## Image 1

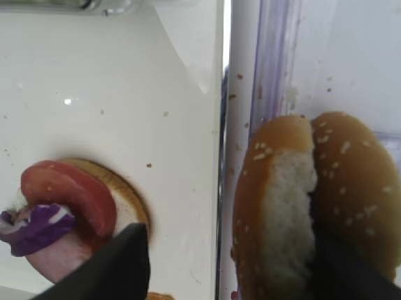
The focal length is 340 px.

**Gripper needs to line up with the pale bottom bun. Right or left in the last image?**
right

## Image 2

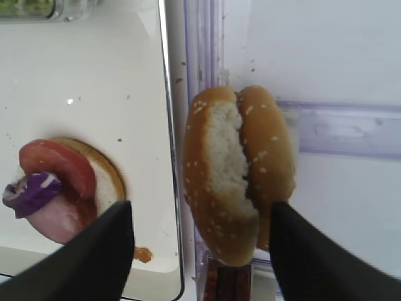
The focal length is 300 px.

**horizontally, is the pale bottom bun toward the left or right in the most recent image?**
left

